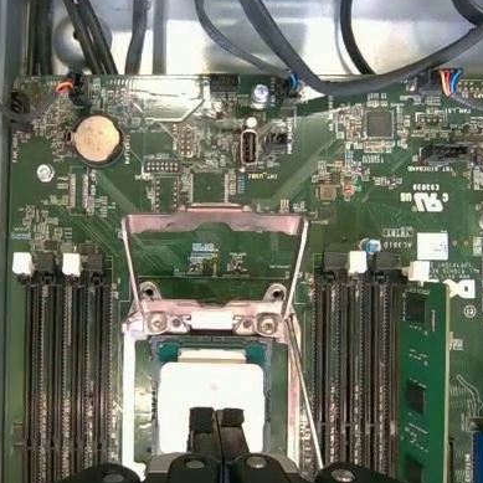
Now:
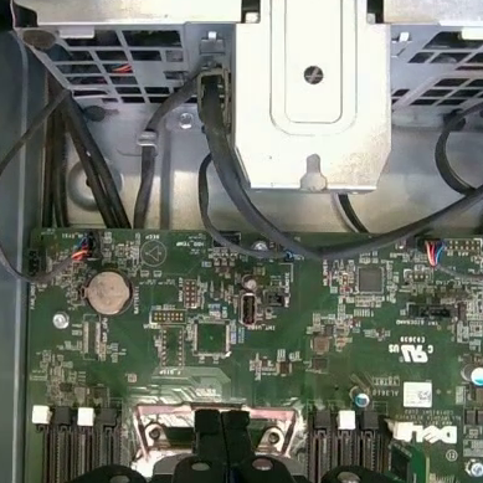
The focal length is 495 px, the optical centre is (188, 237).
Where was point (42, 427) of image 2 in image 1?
[24, 280]
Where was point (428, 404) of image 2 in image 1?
[444, 256]
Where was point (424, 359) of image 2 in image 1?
[438, 208]
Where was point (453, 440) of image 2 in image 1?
[472, 294]
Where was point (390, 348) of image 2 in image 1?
[402, 196]
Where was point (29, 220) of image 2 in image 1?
[11, 71]
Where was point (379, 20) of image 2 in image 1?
out of view
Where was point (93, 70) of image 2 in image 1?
out of view
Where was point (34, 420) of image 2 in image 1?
[15, 272]
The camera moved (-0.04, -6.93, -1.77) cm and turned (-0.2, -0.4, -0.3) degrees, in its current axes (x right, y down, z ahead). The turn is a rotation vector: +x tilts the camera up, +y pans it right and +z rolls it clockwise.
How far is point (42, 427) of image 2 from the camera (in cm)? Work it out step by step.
In image 1: (24, 280)
Lens distortion: small
Corrected for the turn = (24, 280) rotated by (0.2, 0.4, 0.3) degrees = (28, 277)
Disparity in y = 277 - 427 = -150 px
Pixels from centre = 277 - 237 = 40 px
Depth = (focal length × move down - pixels from centre × move ahead) / disparity = (495 × (-6.93) - 40 × (-1.77)) / (-150) = (-3430.35 - (-70.8)) / (-150) = -3359.55 / (-150) = 22.4 cm
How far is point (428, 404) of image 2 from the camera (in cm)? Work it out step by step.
In image 1: (444, 256)
Lens distortion: small
Corrected for the turn = (444, 256) rotated by (0.2, 0.4, 0.3) degrees = (448, 256)
Disparity in y = 256 - 404 = -148 px
Pixels from centre = 256 - 237 = 19 px
Depth = (focal length × move down - pixels from centre × move ahead) / disparity = (495 × (-6.93) - 19 × (-1.77)) / (-148) = (-3430.35 - (-33.63)) / (-148) = -3396.72 / (-148) = 23.0 cm
